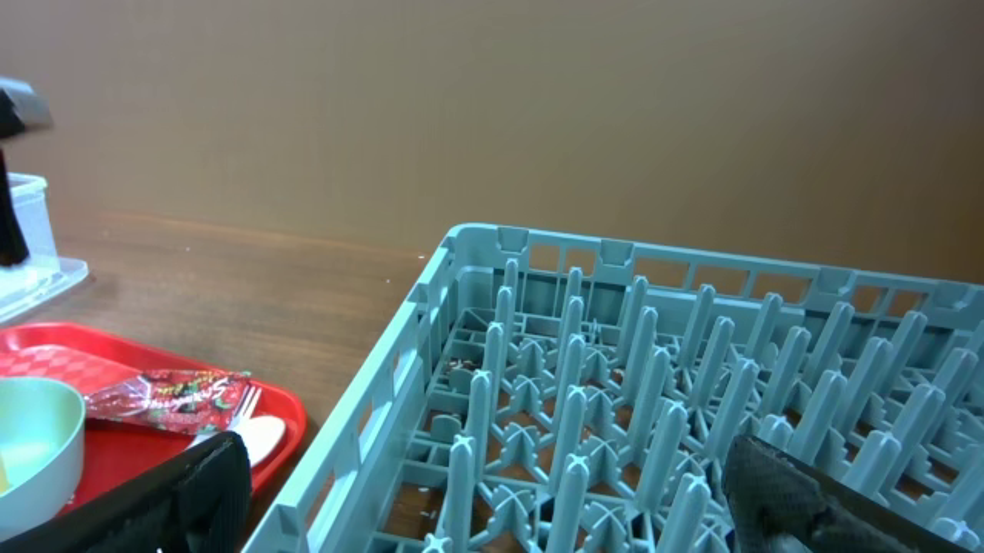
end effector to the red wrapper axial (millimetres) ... 206
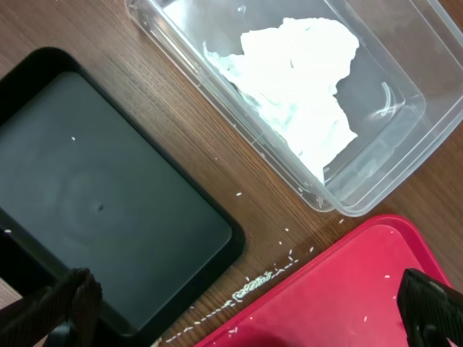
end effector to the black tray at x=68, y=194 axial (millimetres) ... 207
